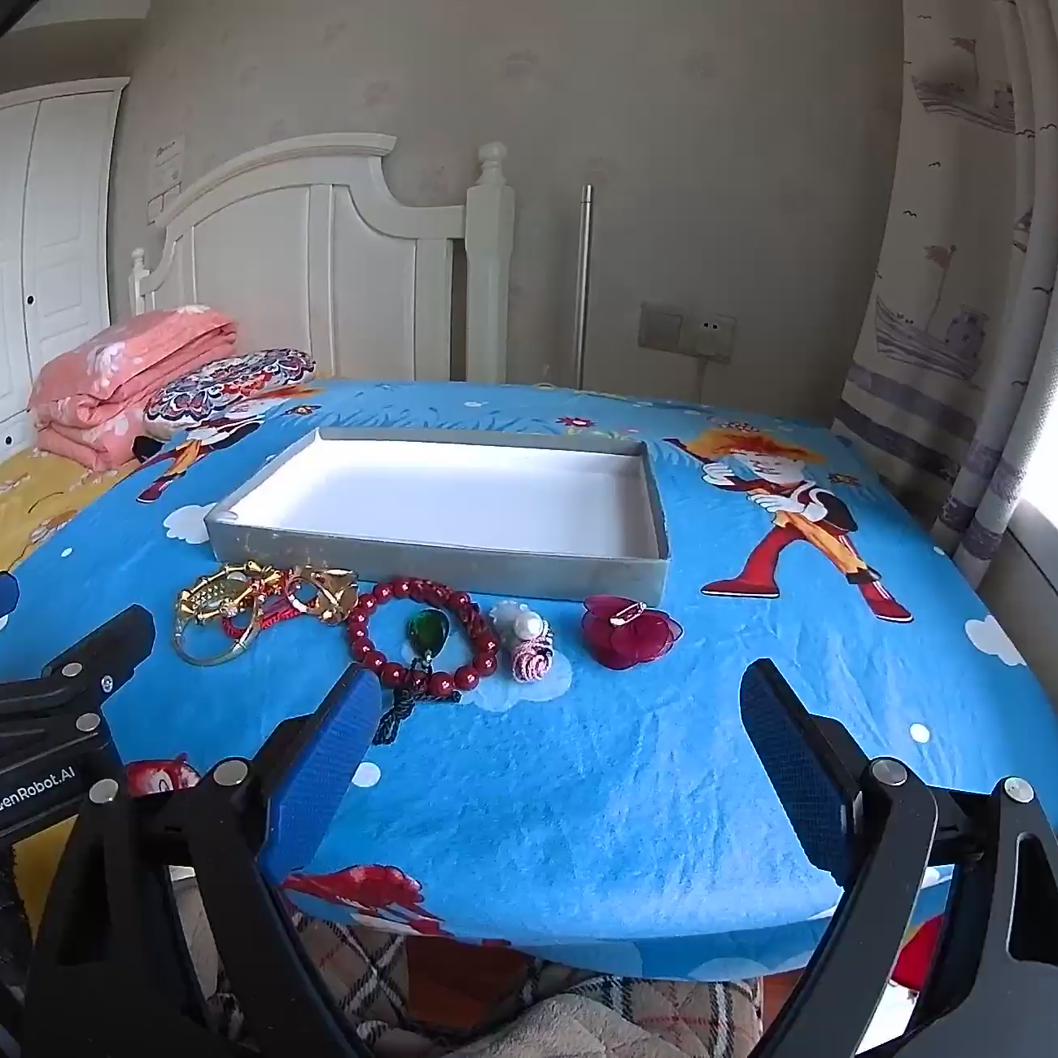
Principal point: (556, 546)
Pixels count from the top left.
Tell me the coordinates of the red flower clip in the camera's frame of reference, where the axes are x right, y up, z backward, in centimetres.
(3.4, -4.5, -23.5)
